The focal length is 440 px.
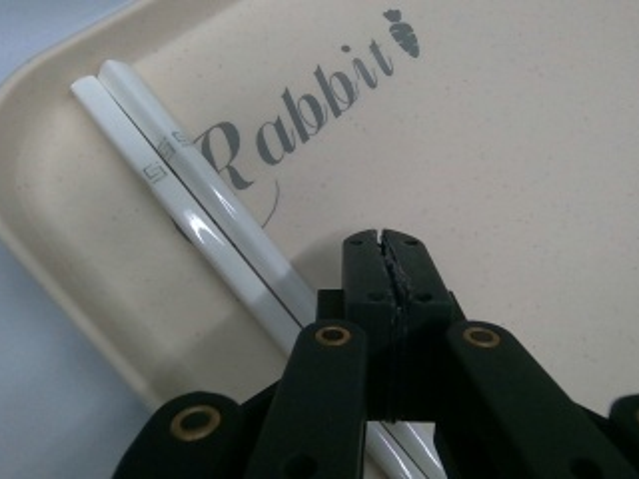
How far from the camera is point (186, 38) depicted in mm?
135

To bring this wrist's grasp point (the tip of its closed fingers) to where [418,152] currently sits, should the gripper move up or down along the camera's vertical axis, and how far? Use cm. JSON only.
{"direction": "up", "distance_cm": 3.4}

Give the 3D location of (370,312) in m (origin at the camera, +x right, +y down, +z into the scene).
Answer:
(0.009, 0.012, 0.073)

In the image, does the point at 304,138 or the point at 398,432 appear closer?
the point at 398,432

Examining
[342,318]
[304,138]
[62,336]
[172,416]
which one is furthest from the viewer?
[304,138]

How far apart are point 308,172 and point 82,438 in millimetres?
86

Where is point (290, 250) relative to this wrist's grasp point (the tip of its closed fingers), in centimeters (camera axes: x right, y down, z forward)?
(-2.3, -0.5, 0.6)

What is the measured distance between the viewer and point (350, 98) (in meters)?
0.136

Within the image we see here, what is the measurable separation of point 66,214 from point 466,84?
0.126 meters

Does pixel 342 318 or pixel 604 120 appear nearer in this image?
pixel 342 318

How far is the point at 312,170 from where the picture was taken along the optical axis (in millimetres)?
127

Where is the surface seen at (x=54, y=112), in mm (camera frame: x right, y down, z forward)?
(-71, -34, 120)

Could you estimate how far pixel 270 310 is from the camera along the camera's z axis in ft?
0.369

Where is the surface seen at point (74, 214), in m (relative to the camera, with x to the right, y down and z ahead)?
(-0.063, -0.006, 0.115)

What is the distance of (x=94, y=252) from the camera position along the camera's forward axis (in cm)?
11.3

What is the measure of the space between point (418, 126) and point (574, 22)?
0.084 m

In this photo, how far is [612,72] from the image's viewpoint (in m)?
0.153

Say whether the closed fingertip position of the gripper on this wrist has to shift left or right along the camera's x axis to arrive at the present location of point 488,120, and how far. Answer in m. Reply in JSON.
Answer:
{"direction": "right", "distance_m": 0.040}

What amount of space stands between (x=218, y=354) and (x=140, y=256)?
0.032m

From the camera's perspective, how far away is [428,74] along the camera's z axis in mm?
142

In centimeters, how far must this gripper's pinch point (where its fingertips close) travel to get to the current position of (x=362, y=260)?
2.6

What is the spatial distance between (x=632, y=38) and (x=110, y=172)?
190mm

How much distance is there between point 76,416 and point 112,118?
3.08 inches

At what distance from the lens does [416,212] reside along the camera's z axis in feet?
0.413

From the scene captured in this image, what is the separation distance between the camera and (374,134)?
0.436 feet

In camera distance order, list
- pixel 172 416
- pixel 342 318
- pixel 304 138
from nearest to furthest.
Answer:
1. pixel 172 416
2. pixel 342 318
3. pixel 304 138

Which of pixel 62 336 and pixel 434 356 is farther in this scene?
pixel 62 336
